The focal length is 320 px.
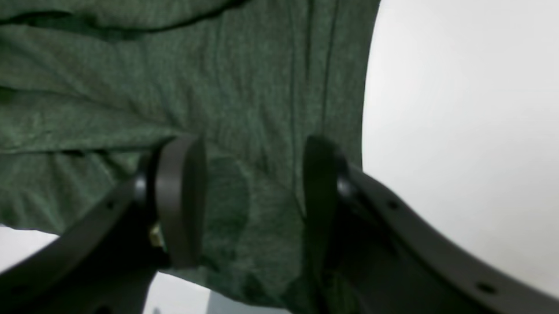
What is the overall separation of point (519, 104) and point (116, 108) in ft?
0.63

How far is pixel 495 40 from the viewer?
0.15 m

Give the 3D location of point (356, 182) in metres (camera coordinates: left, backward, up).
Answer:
(-0.020, -0.084, -0.007)

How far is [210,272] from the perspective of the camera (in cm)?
14.8

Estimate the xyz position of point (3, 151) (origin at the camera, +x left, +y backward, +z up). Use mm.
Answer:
(151, -167, 3)

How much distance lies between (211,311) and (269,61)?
13.7 cm

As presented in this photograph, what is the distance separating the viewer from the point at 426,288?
0.186ft

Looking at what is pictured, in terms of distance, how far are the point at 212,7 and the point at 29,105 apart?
0.358 feet

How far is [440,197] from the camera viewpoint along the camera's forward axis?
150 mm

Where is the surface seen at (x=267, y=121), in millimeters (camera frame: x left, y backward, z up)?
(6, -151, 17)

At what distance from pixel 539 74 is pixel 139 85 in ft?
0.62

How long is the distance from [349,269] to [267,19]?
4.70 inches

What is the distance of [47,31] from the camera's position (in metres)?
0.17

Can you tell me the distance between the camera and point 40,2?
164 mm

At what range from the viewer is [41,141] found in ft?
0.52

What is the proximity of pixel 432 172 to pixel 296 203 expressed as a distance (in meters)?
0.07

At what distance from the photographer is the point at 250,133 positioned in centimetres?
15.2

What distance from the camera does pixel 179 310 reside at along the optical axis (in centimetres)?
17.3
